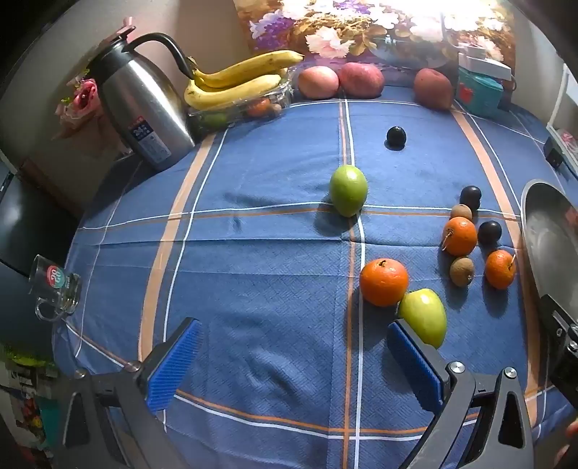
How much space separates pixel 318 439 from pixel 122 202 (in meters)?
0.477

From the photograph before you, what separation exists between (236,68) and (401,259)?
0.378m

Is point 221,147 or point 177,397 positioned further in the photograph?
point 221,147

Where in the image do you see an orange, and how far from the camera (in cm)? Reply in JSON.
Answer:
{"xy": [384, 282], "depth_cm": 15.0}

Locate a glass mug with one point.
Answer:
(54,289)

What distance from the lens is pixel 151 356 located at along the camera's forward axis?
0.070 m

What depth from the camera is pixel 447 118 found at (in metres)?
0.246

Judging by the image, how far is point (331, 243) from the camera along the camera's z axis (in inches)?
8.04

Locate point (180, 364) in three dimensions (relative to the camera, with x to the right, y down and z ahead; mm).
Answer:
(-50, 49, 81)

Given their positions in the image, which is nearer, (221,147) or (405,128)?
(405,128)

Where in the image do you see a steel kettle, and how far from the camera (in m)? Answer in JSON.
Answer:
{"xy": [139, 105], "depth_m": 0.219}

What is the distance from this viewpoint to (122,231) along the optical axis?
11.45 inches

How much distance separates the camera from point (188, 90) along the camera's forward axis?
0.276 meters

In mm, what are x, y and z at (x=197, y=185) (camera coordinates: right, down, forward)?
(-135, -97, 283)

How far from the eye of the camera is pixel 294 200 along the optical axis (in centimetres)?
23.3

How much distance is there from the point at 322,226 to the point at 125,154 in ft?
1.948

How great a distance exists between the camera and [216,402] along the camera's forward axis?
16.2 centimetres

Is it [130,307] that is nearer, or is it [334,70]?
[130,307]

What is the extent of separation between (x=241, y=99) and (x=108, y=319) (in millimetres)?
385

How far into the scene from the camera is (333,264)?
0.643 feet
